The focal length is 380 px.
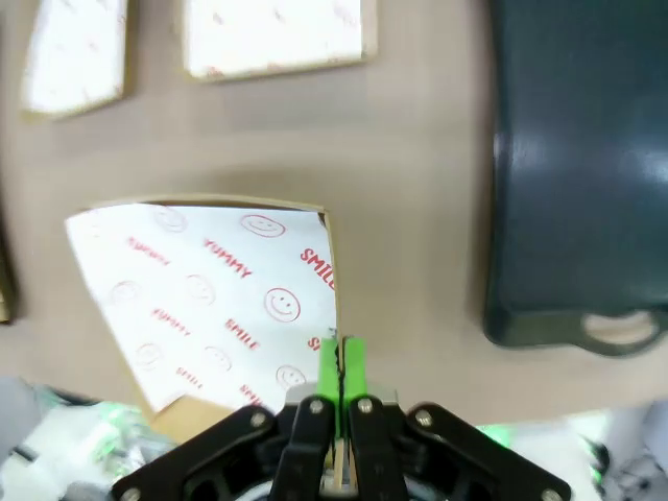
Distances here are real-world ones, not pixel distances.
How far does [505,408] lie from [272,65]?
35.7cm

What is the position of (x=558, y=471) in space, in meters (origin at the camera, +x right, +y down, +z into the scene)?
(0.313, 0.296, 0.404)

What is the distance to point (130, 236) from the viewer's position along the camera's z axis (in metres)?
0.16

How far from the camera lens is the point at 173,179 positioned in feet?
0.91

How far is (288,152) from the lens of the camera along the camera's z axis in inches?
10.40

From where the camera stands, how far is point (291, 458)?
0.256ft

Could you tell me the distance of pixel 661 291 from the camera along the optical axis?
25.9 centimetres

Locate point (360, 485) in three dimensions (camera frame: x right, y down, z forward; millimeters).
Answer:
(5, 48, 71)

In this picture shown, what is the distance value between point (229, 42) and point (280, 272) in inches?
7.53

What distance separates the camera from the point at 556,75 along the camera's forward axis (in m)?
0.22

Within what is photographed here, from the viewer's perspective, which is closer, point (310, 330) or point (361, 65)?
point (310, 330)

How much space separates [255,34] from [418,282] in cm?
22.2

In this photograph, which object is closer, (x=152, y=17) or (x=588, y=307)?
(x=152, y=17)

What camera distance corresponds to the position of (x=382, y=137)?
254 mm

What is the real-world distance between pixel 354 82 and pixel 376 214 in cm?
9.6

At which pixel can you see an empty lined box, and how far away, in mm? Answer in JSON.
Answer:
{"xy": [210, 293], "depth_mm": 160}

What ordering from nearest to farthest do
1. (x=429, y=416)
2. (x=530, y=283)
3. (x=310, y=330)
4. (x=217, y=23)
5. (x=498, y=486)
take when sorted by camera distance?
(x=498, y=486) < (x=429, y=416) < (x=310, y=330) < (x=217, y=23) < (x=530, y=283)

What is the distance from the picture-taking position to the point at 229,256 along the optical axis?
5.94 inches
